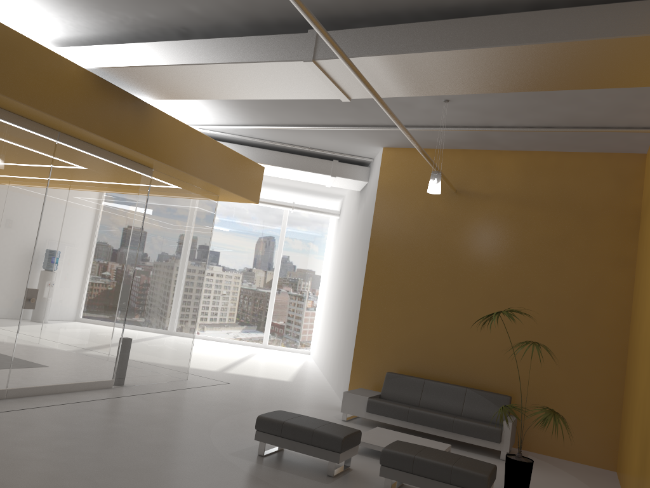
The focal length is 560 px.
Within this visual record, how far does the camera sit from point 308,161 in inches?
428

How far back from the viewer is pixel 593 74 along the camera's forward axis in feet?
16.6

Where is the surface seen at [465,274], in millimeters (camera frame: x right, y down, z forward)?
(2233, 489, 8939)

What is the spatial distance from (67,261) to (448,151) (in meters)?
6.03

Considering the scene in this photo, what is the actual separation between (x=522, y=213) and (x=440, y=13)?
14.3 ft

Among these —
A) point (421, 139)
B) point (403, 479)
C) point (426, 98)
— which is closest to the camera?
point (403, 479)

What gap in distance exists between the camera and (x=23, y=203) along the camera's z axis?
6657 millimetres

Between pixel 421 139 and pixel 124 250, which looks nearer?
pixel 124 250

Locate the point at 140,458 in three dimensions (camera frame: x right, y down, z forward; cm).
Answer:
(-173, 201, 527)

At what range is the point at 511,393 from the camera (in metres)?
8.40

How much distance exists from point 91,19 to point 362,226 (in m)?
5.91

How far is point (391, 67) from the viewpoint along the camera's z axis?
5.45m

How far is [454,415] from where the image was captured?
26.0 feet

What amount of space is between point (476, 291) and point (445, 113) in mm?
2851

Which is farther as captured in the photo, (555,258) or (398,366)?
(398,366)

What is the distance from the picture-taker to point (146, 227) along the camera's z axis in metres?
8.52

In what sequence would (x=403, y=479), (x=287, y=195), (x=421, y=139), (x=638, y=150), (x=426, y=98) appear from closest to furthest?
(x=403, y=479) < (x=426, y=98) < (x=638, y=150) < (x=421, y=139) < (x=287, y=195)

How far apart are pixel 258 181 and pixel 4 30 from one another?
5115 millimetres

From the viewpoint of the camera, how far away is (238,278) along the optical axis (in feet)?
57.1

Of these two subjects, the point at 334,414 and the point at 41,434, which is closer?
the point at 41,434

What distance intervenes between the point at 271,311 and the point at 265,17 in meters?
12.4

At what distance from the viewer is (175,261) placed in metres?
9.20

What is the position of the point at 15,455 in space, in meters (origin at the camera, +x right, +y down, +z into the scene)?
(-2.66, 1.82, 4.84)
